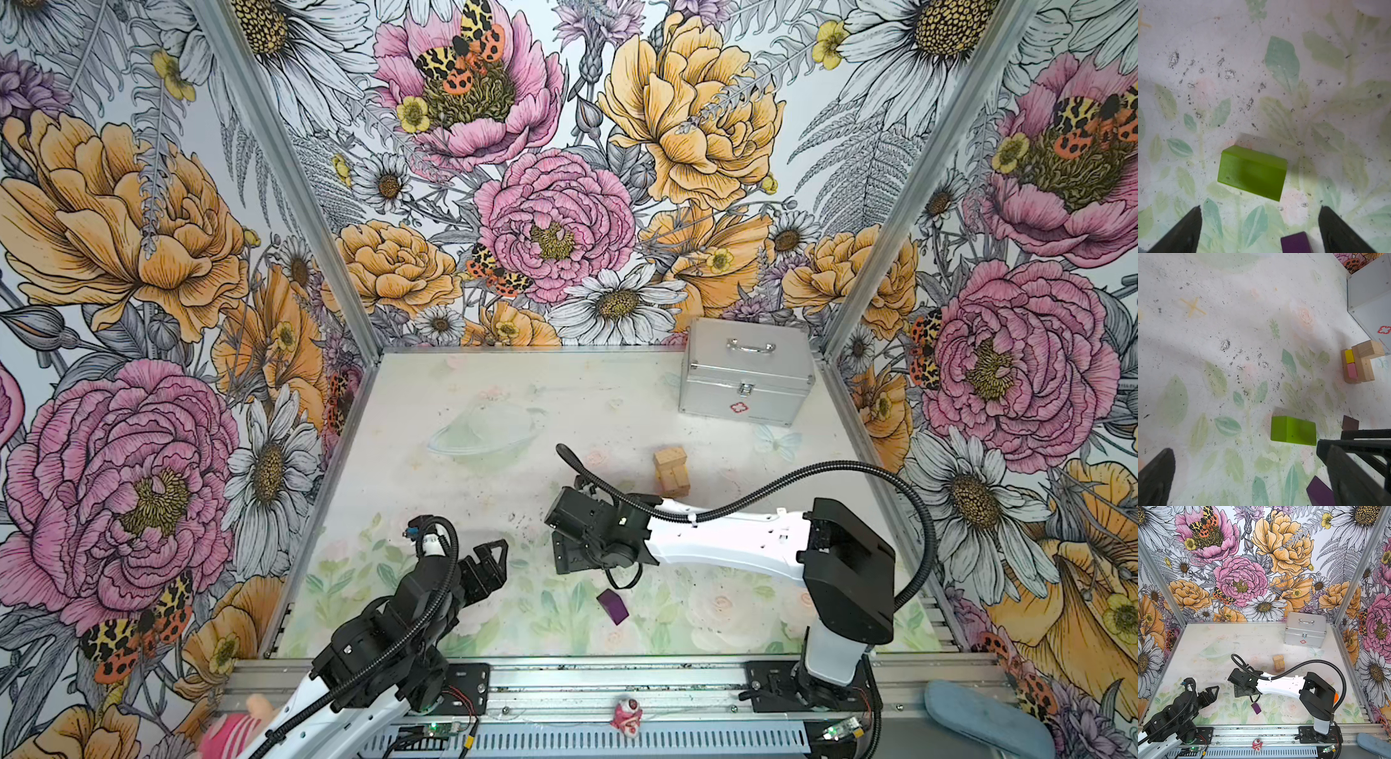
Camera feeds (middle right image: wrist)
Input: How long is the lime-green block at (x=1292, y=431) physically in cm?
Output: That's around 6.6 centimeters.
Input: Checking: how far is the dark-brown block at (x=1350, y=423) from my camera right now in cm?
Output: Around 35.0 centimeters.
